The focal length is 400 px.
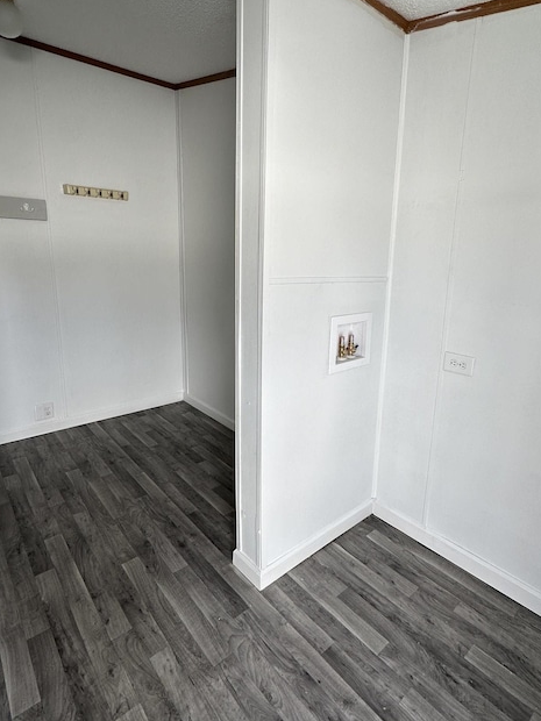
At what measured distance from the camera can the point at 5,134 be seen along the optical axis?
2.57 meters

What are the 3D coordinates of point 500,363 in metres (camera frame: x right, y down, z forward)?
(1.02, 0.00, 1.70)

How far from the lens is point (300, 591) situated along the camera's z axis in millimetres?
1869

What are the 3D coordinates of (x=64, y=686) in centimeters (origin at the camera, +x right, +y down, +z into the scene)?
(-70, 111, 149)

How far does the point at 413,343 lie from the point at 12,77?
3.00 metres

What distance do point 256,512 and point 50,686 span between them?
2.92 feet

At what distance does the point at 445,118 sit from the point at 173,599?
96.9 inches

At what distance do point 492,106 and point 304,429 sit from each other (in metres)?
1.61

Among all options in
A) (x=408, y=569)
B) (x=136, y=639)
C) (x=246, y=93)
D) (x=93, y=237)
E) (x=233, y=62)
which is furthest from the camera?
(x=93, y=237)

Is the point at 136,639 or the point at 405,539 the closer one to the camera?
the point at 136,639

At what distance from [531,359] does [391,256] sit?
2.67 ft

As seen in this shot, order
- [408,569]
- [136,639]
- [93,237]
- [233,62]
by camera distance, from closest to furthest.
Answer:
[136,639] → [408,569] → [233,62] → [93,237]

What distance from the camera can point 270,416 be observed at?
169cm

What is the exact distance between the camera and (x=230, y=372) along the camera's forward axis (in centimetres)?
328

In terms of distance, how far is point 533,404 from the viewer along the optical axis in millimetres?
1636

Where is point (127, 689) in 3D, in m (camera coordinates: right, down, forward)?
(-0.49, 1.12, 1.48)

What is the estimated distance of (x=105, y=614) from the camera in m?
1.76

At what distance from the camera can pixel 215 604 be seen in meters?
1.81

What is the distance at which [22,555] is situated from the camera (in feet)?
6.77

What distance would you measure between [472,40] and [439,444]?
1835 millimetres

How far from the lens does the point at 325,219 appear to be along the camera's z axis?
1645mm

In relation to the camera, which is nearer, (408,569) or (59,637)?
(59,637)

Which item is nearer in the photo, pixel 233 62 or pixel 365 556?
pixel 365 556
